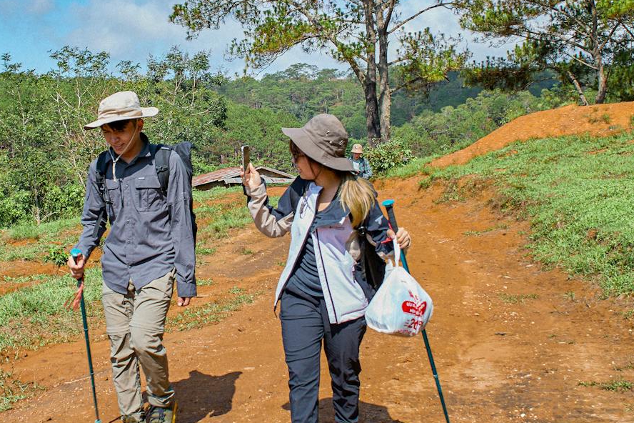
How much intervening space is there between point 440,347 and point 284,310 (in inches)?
112

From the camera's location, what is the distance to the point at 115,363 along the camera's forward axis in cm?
409

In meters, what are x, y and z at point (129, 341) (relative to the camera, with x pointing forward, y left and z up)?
(4.05, 1.07, -0.74)

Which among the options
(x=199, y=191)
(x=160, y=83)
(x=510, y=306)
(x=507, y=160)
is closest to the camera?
(x=510, y=306)

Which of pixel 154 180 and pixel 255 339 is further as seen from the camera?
pixel 255 339

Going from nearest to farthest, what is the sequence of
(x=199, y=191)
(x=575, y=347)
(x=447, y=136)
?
1. (x=575, y=347)
2. (x=199, y=191)
3. (x=447, y=136)

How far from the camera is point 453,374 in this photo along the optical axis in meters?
5.48

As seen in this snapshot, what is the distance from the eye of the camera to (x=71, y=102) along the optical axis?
1174 inches

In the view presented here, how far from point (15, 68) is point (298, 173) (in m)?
33.7

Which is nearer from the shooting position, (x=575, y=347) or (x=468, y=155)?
(x=575, y=347)

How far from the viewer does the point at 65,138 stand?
94.8 feet

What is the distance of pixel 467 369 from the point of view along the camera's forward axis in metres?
5.61

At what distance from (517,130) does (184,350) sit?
1765 centimetres

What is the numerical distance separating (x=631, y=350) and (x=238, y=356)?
299 cm

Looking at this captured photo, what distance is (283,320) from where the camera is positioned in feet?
12.0

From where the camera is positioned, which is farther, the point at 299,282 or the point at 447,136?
the point at 447,136

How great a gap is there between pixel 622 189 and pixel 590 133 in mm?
10392

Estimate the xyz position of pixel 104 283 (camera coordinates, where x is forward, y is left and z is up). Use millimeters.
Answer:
(4051, 1222, -413)

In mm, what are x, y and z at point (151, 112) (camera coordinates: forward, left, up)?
(4082, 967, 577)

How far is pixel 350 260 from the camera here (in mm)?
3620

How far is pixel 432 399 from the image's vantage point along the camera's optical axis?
4.93 metres

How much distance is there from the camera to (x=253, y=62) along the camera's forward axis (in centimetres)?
2288

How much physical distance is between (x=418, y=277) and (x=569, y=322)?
248 cm
